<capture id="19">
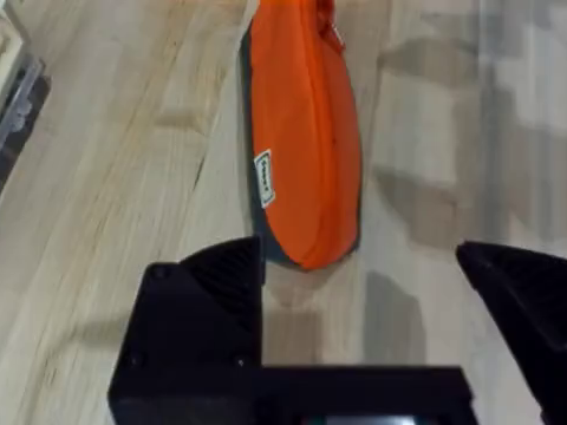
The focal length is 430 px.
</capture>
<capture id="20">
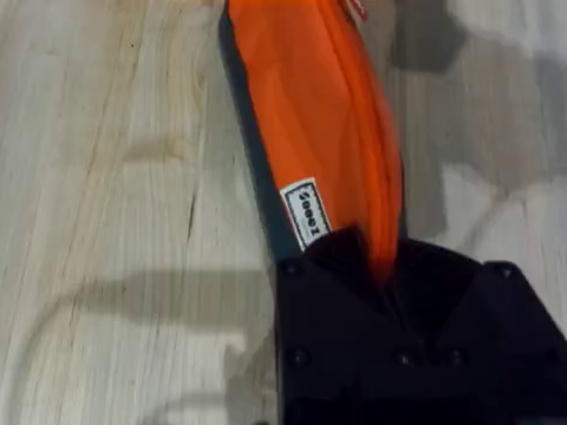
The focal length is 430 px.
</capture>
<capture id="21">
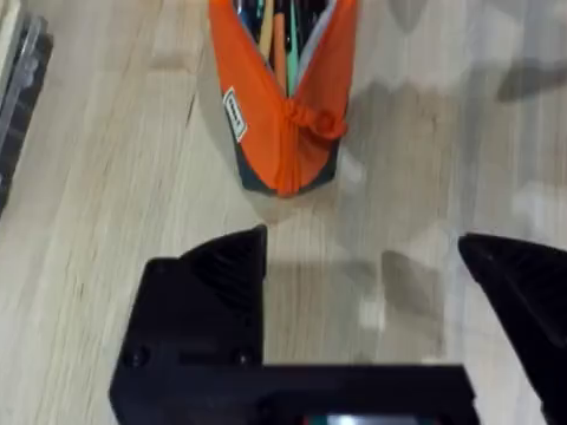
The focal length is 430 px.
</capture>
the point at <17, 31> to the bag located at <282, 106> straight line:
9.5 inches
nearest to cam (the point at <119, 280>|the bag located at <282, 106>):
the bag located at <282, 106>
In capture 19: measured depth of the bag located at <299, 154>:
10.5 inches
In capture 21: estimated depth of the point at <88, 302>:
13.3 inches
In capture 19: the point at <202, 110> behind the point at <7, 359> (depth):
3.4 inches
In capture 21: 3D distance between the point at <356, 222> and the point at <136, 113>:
8.4 inches
